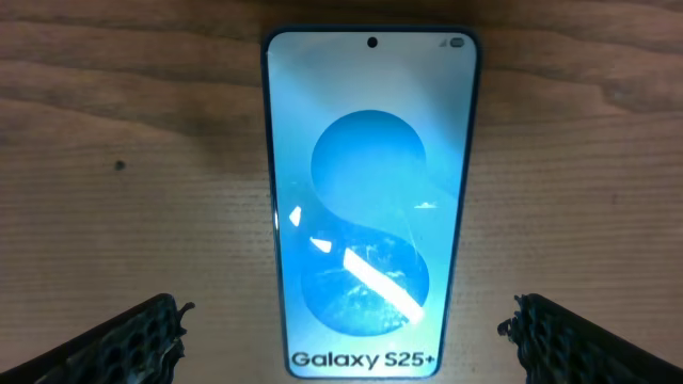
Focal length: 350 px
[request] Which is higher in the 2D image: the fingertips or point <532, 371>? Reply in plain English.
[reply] The fingertips are higher in the 2D image.
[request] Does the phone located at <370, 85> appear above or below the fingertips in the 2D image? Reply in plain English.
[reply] In the 2D image, the phone located at <370, 85> is above the fingertips.
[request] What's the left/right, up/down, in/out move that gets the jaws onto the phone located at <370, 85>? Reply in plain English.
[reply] 1.0 cm to the right, 5.3 cm up and 5.2 cm forward to get there.
